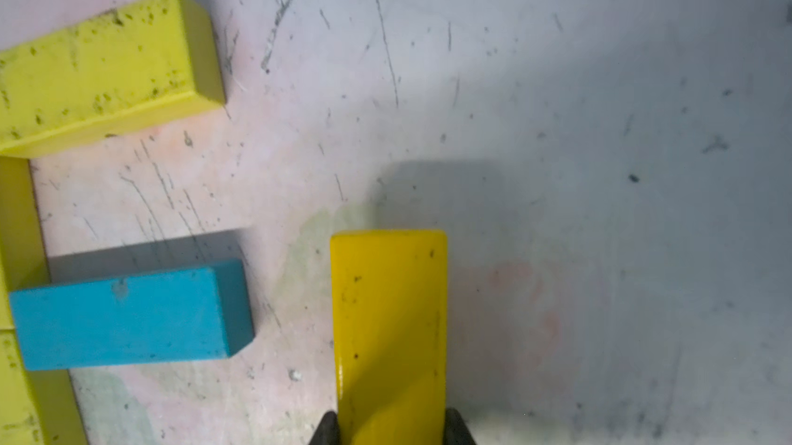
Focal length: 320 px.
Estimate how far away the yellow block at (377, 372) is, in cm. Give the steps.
True size ≈ 2.8 cm
Edges: (336, 372), (445, 372)
Apparent size = 445 − 336 = 109 px
Distance from the camera = focal length × true size / apparent size = 320 × 2.8 / 109 = 8.2 cm
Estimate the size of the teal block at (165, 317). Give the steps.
True size ≈ 9.2 cm
Edges: (18, 338), (249, 306)
Apparent size = √((249 − 18)² + (338 − 306)²) = 233 px
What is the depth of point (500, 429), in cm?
10.6
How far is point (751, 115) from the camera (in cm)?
8.5
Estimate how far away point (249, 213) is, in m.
0.12
